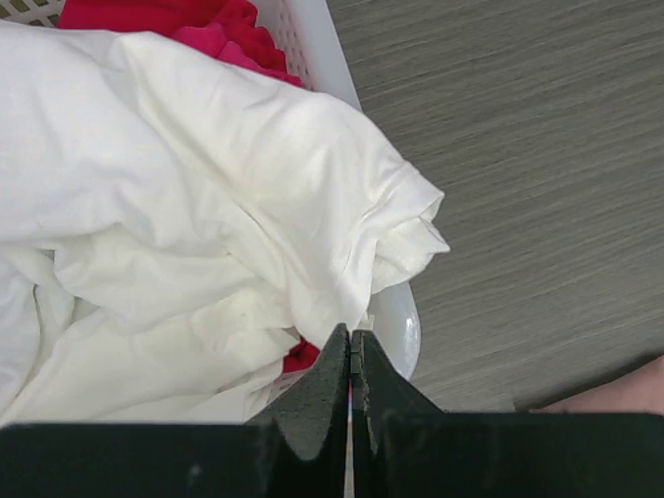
Find the distance between the surface at (x=606, y=372) and the camera.
a. 0.501 m
b. 0.317 m

b

At what distance from the camera does the surface at (x=262, y=126) appear?
a. 0.106 m
b. 0.477 m
c. 1.012 m
d. 0.225 m

d

Guess how far the surface at (x=112, y=227) is from the lens.
a. 0.103 m
b. 0.051 m
c. 0.212 m
d. 0.025 m

c

Does the gap between the lens and the surface at (x=57, y=298) exceed 0.1 m?
a. No
b. Yes

b

In this picture, how far from the camera is the surface at (x=51, y=97)?
a. 0.110 m
b. 0.373 m
c. 0.202 m
d. 0.060 m

c

is the surface at (x=39, y=276) closer than 0.4 m to the camera
a. No
b. Yes

b

Quick one: depth of the surface at (x=8, y=319)?
a. 0.233 m
b. 0.144 m

a

